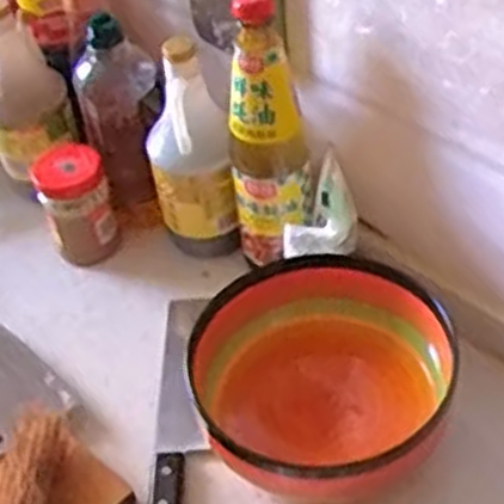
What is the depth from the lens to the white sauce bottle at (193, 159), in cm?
84.2
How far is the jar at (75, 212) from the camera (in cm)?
90.1
